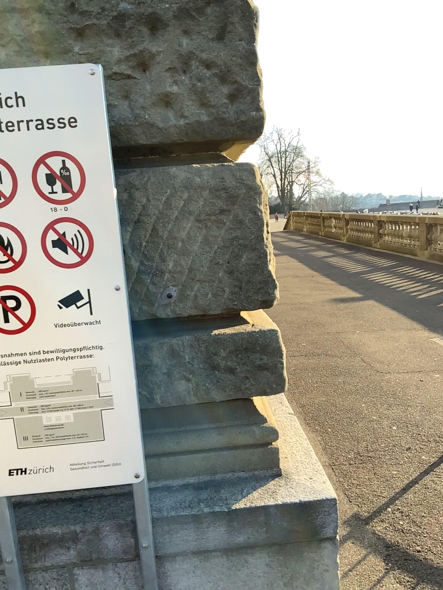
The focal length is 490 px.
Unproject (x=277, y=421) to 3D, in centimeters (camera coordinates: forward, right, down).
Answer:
(182, 21, 49)

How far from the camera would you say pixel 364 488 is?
2.74 meters

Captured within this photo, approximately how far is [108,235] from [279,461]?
0.98 meters

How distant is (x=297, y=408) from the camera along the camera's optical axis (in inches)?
148

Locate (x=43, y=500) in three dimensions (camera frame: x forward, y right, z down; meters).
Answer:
(1.36, -0.49, 0.59)

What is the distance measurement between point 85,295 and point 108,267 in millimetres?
94

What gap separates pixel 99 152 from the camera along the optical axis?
120 cm

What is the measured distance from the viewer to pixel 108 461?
1361 millimetres

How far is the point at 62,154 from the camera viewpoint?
1205mm

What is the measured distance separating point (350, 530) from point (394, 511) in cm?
29

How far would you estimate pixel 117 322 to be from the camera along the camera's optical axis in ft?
4.21

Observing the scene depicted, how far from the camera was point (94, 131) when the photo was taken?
120cm

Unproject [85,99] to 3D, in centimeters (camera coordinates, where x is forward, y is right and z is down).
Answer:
(122, -34, -47)

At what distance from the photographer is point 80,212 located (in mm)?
1229

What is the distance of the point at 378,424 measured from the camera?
351 cm

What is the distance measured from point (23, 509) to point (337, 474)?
2.04m
